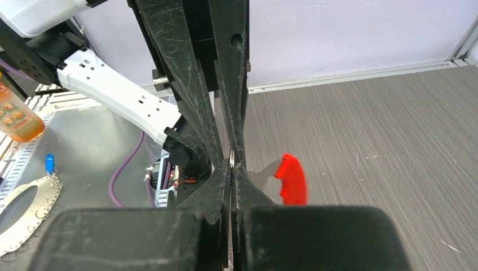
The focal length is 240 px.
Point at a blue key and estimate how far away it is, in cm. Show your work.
Location: (50, 158)
Endpoints: (50, 153), (50, 174)
Size in pixels = 174 - 153 = 21 px
Actual size ≈ 4.8 cm
Distance = focal length × actual size / size in pixels = 240 × 4.8 / 21 = 54.9 cm
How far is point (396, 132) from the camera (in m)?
0.54
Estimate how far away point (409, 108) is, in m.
0.57
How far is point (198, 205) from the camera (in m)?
0.08
